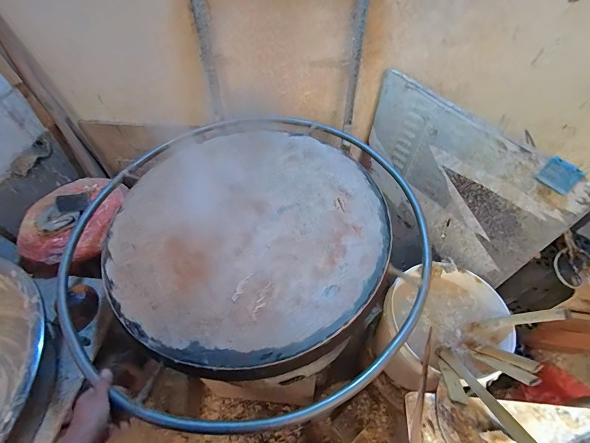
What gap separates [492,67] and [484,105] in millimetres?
113

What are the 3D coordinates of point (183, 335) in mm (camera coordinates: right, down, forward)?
(-201, 205, 540)

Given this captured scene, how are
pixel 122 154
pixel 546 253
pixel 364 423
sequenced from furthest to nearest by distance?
pixel 122 154 → pixel 364 423 → pixel 546 253

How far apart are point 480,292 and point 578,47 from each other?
0.691 m

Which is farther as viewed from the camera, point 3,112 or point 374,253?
point 3,112

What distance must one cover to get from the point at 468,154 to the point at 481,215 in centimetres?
17.2

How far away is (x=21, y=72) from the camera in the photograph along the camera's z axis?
3.420 feet

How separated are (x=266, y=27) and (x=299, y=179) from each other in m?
0.474

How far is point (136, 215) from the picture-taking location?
711mm

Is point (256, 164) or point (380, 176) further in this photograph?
point (380, 176)

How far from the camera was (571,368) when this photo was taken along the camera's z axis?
1.213 m

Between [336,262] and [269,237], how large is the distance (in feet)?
0.504

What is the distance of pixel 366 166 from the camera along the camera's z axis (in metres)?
1.100

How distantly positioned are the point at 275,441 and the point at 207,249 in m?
0.910

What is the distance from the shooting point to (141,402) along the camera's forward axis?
49.5 centimetres

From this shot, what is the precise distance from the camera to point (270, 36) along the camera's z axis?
0.881m

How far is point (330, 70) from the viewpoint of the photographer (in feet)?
3.025

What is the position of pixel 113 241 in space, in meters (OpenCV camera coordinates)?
(-0.406, 0.045, 0.669)

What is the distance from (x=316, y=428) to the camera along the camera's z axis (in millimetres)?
958

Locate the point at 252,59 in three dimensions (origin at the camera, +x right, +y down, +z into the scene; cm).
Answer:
(-13.0, -50.1, 92.2)

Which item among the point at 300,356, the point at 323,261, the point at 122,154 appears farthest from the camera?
the point at 122,154

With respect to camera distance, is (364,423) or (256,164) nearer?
(256,164)

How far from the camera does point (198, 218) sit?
694mm
